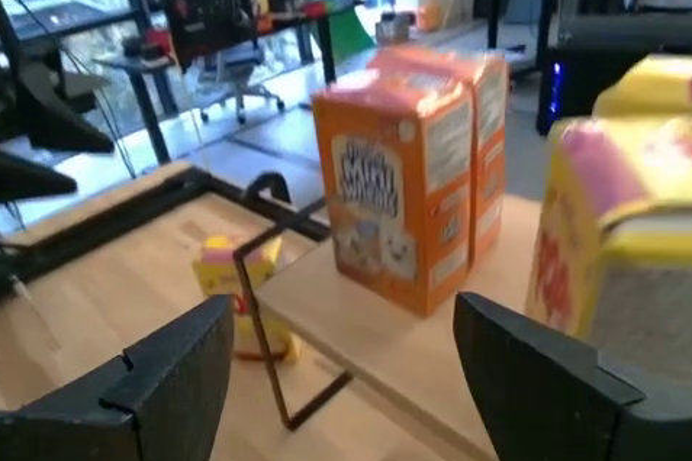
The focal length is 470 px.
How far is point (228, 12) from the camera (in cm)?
237.4
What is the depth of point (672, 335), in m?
0.118
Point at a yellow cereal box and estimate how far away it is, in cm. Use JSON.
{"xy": [646, 271], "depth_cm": 11.0}
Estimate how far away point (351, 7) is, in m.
3.103
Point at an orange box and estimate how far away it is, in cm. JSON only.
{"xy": [393, 128], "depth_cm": 21.7}
